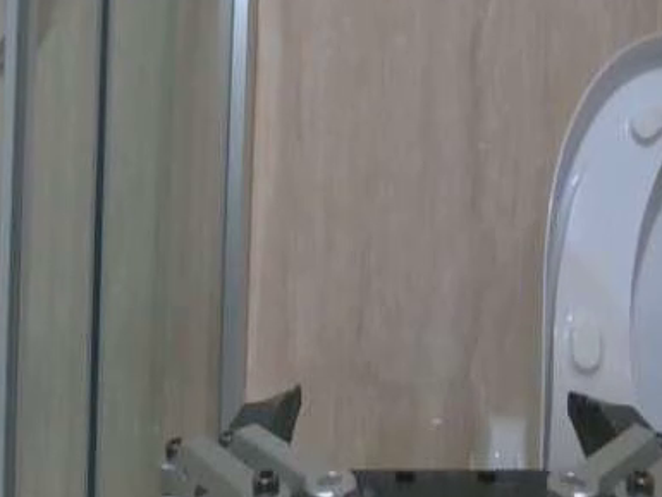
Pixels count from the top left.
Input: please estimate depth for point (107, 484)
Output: 23.8 inches
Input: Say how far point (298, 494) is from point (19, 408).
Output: 18.2 inches
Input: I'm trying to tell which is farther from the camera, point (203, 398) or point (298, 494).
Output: Point (203, 398)
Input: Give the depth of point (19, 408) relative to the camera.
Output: 20.6 inches
